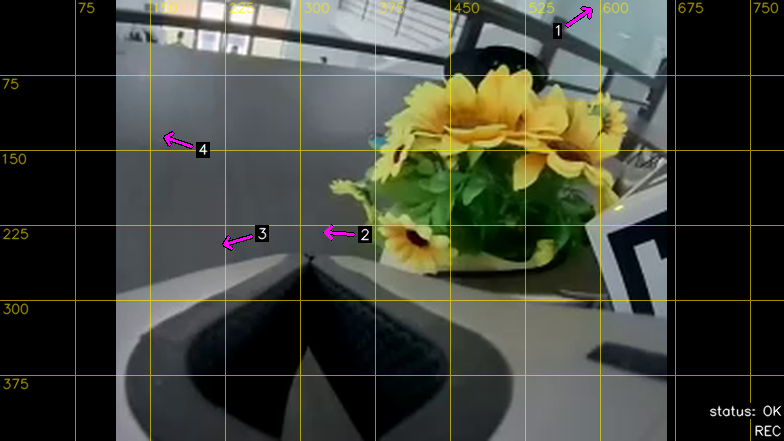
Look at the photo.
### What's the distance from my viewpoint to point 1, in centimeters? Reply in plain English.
Looking through the camera, point 1 is about 426.6 centimeters away.

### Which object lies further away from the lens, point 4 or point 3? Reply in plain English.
Measured from the camera, the farther of point 4 and point 3 is point 4.

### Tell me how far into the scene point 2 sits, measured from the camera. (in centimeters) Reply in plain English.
The distance between the lens and point 2 is 27.4 centimeters.

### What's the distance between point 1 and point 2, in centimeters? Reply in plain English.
Taking depth into account, point 1 and point 2 are 613.5 centimeters apart.

